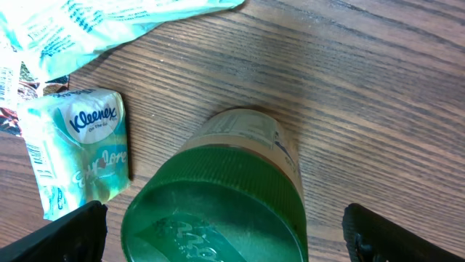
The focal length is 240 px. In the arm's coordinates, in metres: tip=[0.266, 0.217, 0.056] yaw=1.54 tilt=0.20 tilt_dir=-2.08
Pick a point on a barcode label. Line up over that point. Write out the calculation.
Barcode label: pixel (39, 159)
Going straight down, the gripper lands at: (248, 151)
Error right in the image ≈ -0.105 m
Error up in the image ≈ 0.009 m (measured parallel to the ground, though from here the point appears below the landing spot)
Image right, in the arm's axes = (cos(yaw), sin(yaw)) = (cos(1.54), sin(1.54)) = (0.031, 1.000)
Image up, in the arm's axes = (-sin(yaw), cos(yaw)) = (-1.000, 0.031)
Move = error right · image right + error up · image up = -0.105 · (0.031, 1.000) + 0.009 · (-1.000, 0.031) = (-0.012, -0.105) m
New position = tip + move = (0.266, 0.217) + (-0.012, -0.105) = (0.254, 0.112) m
Distance to move = √((-0.012)² + (-0.105)²) = 0.106 m
Lined up before moving (within 0.02 m)? 0.106 ≥ 0.02, so no
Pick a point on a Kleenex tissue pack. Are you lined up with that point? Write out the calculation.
Kleenex tissue pack: pixel (71, 120)
Going straight down, the gripper lands at: (248, 151)
Error right in the image ≈ -0.090 m
Error up in the image ≈ 0.028 m
Image right, in the arm's axes = (cos(yaw), sin(yaw)) = (cos(1.54), sin(1.54)) = (0.031, 1.000)
Image up, in the arm's axes = (-sin(yaw), cos(yaw)) = (-1.000, 0.031)
Move = error right · image right + error up · image up = -0.090 · (0.031, 1.000) + 0.028 · (-1.000, 0.031) = (-0.031, -0.089) m
New position = tip + move = (0.266, 0.217) + (-0.031, -0.089) = (0.235, 0.128) m
Distance to move = √((-0.031)² + (-0.089)²) = 0.094 m
Lined up (within 0.02 m)? 0.094 ≥ 0.02, so no
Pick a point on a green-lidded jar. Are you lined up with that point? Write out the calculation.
Green-lidded jar: pixel (215, 211)
Going straight down, the gripper lands at: (248, 151)
Error right in the image ≈ -0.001 m
Error up in the image ≈ 0.020 m (measured parallel to the ground, though from here the point appears below the landing spot)
Image right, in the arm's axes = (cos(yaw), sin(yaw)) = (cos(1.54), sin(1.54)) = (0.031, 1.000)
Image up, in the arm's axes = (-sin(yaw), cos(yaw)) = (-1.000, 0.031)
Move = error right · image right + error up · image up = -0.001 · (0.031, 1.000) + 0.020 · (-1.000, 0.031) = (-0.020, 0.000) m
New position = tip + move = (0.266, 0.217) + (-0.020, 0.000) = (0.246, 0.217) m
Distance to move = √((-0.020)² + 0.000²) = 0.02000 m
Lined up (within 0.02 m)? 0.02000 ≥ 0.02, so no
